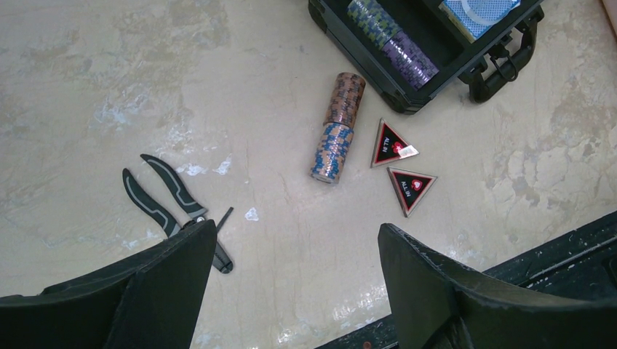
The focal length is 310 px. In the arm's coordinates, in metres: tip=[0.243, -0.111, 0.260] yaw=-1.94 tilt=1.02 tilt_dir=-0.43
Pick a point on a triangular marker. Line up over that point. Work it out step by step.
Triangular marker: pixel (412, 183)
Going straight down, the gripper lands at: (286, 230)
Error right in the picture ≈ 0.165 m
Error up in the picture ≈ 0.063 m
Picture right, in the arm's axes = (cos(yaw), sin(yaw)) = (cos(-1.94), sin(-1.94)) = (-0.361, -0.933)
Picture up, in the arm's axes = (-sin(yaw), cos(yaw)) = (0.933, -0.361)
Move = error right × picture right + error up × picture up = 0.165 × (-0.361, -0.933) + 0.063 × (0.933, -0.361) = (-0.001, -0.177) m
New position = tip + move = (0.243, -0.111) + (-0.001, -0.177) = (0.242, -0.288) m
Length of the move = √((-0.001)² + (-0.177)²) = 0.177 m
Already lined up (within 0.02 m)? 0.177 ≥ 0.02, so no
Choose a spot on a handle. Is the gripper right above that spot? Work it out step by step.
Handle: pixel (193, 209)
Going straight down, the gripper lands at: (286, 230)
Error right in the picture ≈ -0.111 m
Error up in the picture ≈ 0.024 m
Picture right, in the arm's axes = (cos(yaw), sin(yaw)) = (cos(-1.94), sin(-1.94)) = (-0.361, -0.933)
Picture up, in the arm's axes = (-sin(yaw), cos(yaw)) = (0.933, -0.361)
Move = error right × picture right + error up × picture up = -0.111 × (-0.361, -0.933) + 0.024 × (0.933, -0.361) = (0.062, 0.095) m
New position = tip + move = (0.243, -0.111) + (0.062, 0.095) = (0.305, -0.016) m
Length of the move = √(0.062² + 0.095²) = 0.113 m
Lined up (within 0.02 m)? 0.113 ≥ 0.02, so no
